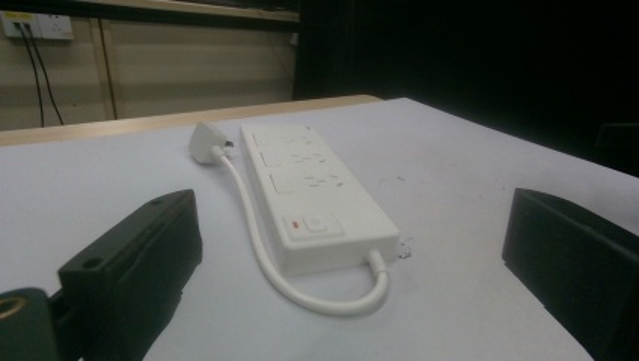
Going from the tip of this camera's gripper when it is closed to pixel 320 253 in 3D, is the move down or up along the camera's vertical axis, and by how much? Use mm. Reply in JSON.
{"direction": "down", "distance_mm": 40}

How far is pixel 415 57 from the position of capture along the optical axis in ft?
2.99

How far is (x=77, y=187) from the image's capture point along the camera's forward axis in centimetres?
26.4

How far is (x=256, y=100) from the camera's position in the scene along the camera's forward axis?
181.4 centimetres

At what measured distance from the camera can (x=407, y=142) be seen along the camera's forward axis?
464 millimetres

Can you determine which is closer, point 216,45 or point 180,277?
point 180,277

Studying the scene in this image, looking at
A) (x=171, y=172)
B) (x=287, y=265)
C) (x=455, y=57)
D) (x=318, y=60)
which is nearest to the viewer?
(x=287, y=265)

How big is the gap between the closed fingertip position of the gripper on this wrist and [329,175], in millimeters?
180

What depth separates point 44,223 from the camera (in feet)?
0.73

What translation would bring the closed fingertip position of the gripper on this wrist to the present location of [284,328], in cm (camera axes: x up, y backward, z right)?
(-7.5, -6.8, -2.9)

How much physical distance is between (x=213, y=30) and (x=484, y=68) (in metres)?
1.21

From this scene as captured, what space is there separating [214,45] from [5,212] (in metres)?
1.48

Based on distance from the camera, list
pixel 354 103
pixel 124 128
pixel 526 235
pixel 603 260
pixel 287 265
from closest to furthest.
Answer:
pixel 603 260, pixel 526 235, pixel 287 265, pixel 124 128, pixel 354 103

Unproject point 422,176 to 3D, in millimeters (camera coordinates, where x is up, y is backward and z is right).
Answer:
(5, -374, 118)

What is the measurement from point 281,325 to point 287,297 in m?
0.02

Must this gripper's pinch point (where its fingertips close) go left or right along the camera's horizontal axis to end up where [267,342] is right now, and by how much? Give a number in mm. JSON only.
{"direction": "left", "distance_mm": 37}

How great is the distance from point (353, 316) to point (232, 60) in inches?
64.41

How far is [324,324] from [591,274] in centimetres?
14.5

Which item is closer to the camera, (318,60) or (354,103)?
(354,103)

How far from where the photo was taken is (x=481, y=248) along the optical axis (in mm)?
271

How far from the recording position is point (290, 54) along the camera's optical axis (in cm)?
182.0

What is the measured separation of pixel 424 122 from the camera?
22.07 inches

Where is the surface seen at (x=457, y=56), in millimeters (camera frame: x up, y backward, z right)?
(310, -808, 342)

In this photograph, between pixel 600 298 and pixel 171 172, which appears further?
pixel 171 172

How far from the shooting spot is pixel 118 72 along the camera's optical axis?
51.62 inches

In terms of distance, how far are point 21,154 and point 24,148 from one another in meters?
0.01

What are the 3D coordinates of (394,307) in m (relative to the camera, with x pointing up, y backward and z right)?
(-0.080, -0.205, 0.047)
